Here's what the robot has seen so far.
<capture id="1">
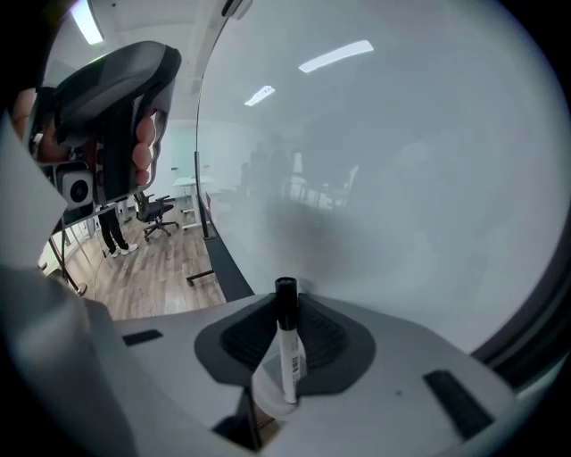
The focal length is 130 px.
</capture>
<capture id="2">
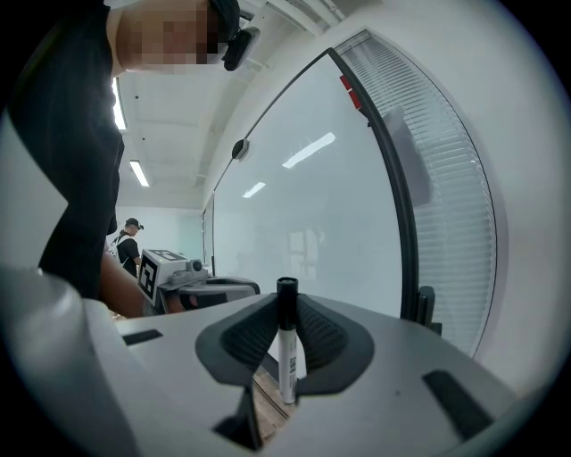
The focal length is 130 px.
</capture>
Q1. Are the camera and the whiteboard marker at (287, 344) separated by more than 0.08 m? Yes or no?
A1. yes

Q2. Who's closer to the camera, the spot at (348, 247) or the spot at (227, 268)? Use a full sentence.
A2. Of the spot at (348, 247) and the spot at (227, 268), the camera is closer to the spot at (348, 247).

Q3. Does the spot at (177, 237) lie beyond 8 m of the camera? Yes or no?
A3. no

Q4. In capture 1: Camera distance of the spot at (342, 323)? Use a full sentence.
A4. The camera is separated from the spot at (342, 323) by 0.06 m.

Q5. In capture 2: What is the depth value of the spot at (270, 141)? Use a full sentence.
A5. By my estimate, the spot at (270, 141) is 0.39 m from the camera.

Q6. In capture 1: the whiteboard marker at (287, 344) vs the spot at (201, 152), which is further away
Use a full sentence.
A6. In terms of distance to the camera, between the whiteboard marker at (287, 344) and the spot at (201, 152) the larger belongs to the spot at (201, 152).

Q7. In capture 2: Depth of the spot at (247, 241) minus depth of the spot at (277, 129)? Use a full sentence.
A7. From the camera, the spot at (247, 241) is more distant than the spot at (277, 129) by 0.14 m.

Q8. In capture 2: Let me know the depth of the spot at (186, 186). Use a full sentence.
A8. The z-distance from the camera to the spot at (186, 186) is 4.09 m.

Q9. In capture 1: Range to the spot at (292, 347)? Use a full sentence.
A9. The scene depth at the spot at (292, 347) is 0.10 m.

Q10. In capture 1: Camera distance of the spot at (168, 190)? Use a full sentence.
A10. The photo places the spot at (168, 190) at a depth of 3.21 m.

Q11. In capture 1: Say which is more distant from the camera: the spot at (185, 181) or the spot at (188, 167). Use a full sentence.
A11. When the spot at (185, 181) and the spot at (188, 167) are compared by camera distance, the farther is the spot at (188, 167).

